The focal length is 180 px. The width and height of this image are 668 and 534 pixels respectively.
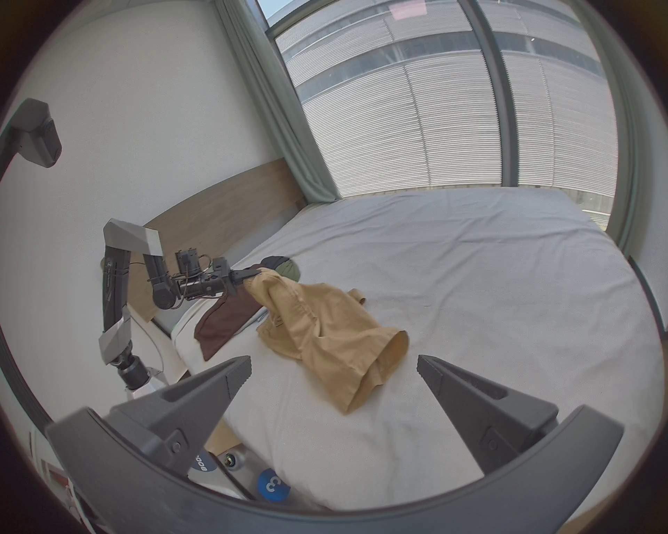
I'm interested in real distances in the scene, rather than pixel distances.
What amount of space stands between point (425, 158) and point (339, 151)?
2.102 feet

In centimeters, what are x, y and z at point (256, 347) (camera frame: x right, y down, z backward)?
(-22.9, 23.8, -48.7)

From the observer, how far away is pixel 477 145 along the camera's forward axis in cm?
83.6

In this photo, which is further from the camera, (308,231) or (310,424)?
(308,231)

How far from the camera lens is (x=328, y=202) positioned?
1438mm

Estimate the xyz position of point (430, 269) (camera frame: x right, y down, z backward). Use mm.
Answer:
(291, 8, -504)

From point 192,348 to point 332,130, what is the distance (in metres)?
1.588

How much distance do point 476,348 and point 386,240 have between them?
0.513m

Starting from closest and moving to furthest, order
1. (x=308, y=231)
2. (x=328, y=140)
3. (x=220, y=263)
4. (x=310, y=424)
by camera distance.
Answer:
(x=310, y=424), (x=220, y=263), (x=308, y=231), (x=328, y=140)

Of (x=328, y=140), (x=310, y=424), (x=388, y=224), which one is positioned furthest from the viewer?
(x=328, y=140)

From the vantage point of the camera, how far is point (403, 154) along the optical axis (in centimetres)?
109.4

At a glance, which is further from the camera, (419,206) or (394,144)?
(394,144)

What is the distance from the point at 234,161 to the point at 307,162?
0.552 meters

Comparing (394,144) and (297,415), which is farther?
(394,144)

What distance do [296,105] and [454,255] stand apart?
141.5 centimetres

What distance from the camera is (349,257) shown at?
0.699 m

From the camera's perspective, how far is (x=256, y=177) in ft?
3.865

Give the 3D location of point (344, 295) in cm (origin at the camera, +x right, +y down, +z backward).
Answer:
(2.7, 6.8, -43.8)

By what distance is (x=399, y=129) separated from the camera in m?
0.995

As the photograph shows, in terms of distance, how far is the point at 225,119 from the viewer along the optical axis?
952 millimetres

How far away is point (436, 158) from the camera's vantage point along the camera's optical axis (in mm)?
1014

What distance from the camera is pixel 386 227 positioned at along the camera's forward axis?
802 mm

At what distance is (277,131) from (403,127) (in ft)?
3.058
